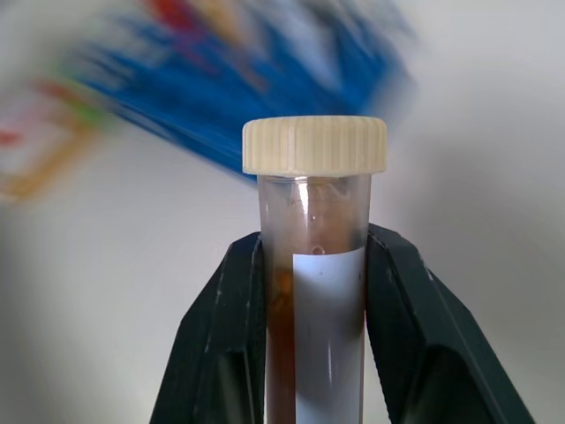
1. Depth reading at pixel (x=109, y=87)? [millimeters]
279
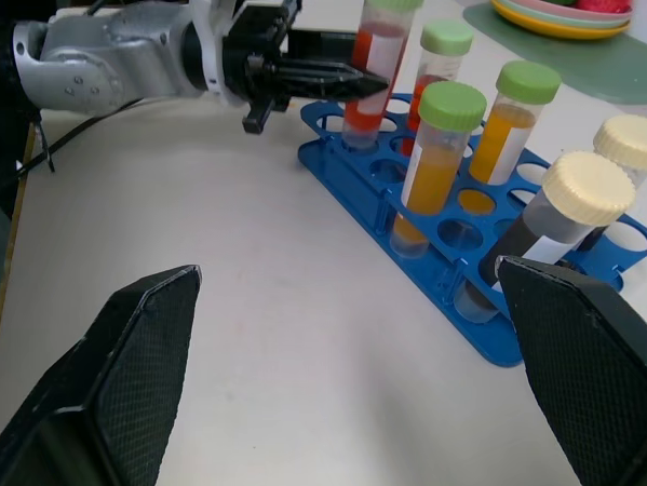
2. Depth reading at pixel (x=82, y=70)? [millimeters]
280
